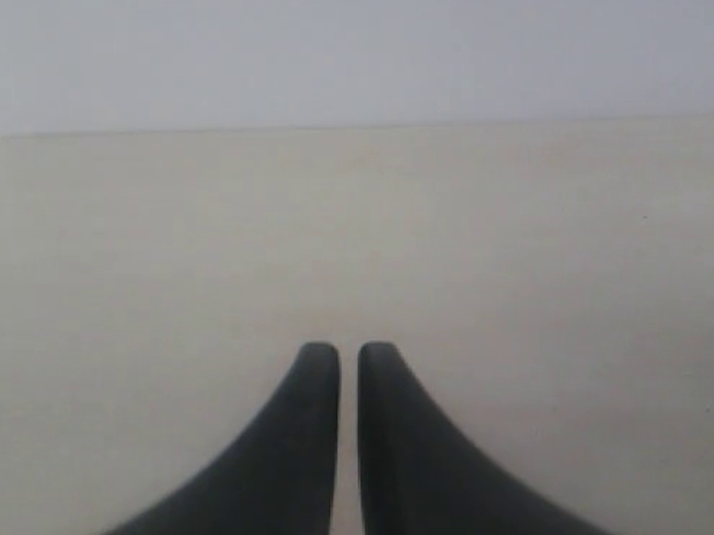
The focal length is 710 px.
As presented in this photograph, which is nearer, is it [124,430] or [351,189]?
[124,430]

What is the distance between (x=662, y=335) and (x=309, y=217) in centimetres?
26.8

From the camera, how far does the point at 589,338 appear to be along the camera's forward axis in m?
0.412

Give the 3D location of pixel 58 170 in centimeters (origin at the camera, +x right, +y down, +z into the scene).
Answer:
(-28.1, -9.1, 66.7)

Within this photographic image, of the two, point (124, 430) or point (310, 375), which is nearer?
point (310, 375)

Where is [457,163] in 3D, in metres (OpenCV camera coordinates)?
(0.088, -0.090, 0.612)

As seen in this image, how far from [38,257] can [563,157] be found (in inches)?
16.93

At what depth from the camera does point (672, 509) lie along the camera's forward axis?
12.52 inches

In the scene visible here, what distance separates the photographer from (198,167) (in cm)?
64.7

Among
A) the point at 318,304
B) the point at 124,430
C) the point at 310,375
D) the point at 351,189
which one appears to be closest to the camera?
the point at 310,375

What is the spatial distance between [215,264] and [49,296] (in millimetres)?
113

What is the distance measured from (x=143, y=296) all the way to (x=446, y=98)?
349 millimetres

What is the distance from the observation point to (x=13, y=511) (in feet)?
1.142

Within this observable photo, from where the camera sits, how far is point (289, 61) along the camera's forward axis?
0.664 metres

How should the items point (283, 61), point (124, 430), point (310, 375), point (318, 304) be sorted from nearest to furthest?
point (310, 375) → point (124, 430) → point (318, 304) → point (283, 61)

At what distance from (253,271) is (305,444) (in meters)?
0.417

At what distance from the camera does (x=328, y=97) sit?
682mm

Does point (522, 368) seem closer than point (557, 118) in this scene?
Yes

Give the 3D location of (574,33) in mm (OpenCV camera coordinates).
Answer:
(193, -207, 622)

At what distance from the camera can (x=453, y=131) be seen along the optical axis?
0.672 m

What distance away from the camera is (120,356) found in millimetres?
432

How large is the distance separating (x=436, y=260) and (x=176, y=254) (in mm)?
190

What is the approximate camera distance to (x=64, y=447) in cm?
37.7
